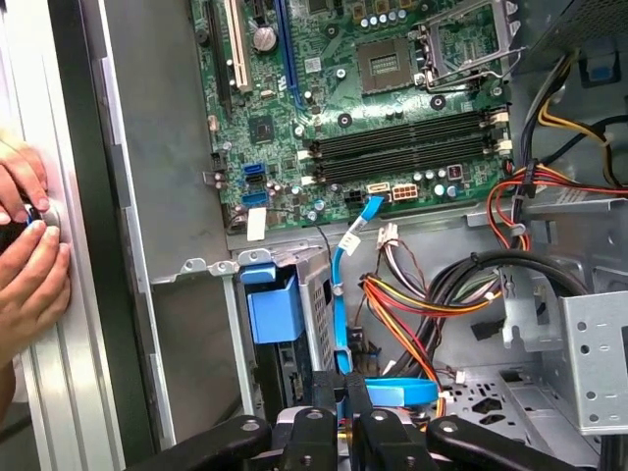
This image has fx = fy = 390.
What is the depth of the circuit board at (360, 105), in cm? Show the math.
Real size ≈ 24.6 cm
Endpoints: (208, 116), (507, 96)
Size in pixels = √((507 - 208)² + (116 - 96)²) = 300 px
Distance from the camera = focal length · real size / size in pixels = 390 · 24.6 / 300 = 32.0 cm
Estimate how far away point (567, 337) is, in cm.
16.6
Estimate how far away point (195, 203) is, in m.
0.31
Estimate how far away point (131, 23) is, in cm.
25.5
